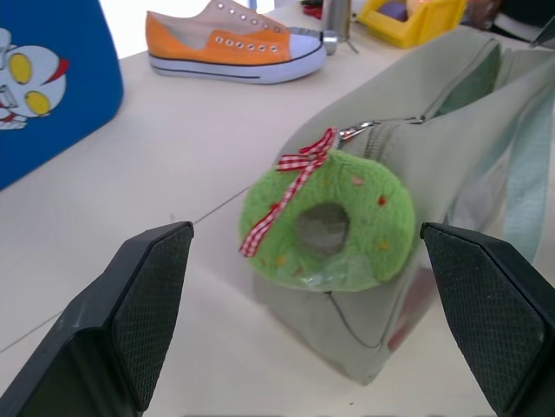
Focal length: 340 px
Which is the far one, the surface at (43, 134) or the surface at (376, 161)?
The surface at (43, 134)

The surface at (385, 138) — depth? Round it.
Approximately 14 cm

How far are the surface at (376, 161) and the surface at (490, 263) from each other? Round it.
Approximately 7 cm

